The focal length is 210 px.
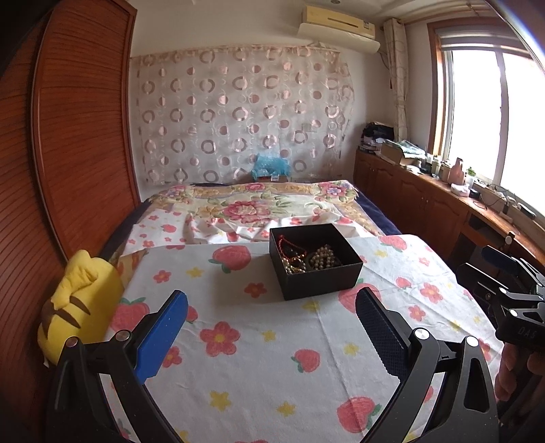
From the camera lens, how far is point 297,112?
1844 millimetres

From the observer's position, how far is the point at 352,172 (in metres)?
2.244

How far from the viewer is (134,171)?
1089 millimetres

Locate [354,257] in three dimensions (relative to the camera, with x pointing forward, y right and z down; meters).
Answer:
(0.329, 0.136, 0.042)

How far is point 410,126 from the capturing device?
1.622 m

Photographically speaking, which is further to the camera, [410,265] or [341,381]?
[410,265]

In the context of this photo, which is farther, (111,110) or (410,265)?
(111,110)

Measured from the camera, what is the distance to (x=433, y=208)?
1.171 meters

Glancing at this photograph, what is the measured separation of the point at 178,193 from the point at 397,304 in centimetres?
136.7

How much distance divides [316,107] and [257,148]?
746 mm

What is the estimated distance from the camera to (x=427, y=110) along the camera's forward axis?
1329 millimetres

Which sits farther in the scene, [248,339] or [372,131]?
[372,131]

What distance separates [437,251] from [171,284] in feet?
5.183

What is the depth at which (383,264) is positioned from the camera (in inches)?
15.01

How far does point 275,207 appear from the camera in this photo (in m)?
1.228

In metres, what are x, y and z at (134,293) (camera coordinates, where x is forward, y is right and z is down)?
(0.299, -0.243, 0.108)

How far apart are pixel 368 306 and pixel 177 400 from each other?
23.3cm

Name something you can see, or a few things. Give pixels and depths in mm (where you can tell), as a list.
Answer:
- yellow plush toy (82, 303)
- black open box (317, 261): 362 mm
- wooden wardrobe (75, 136)
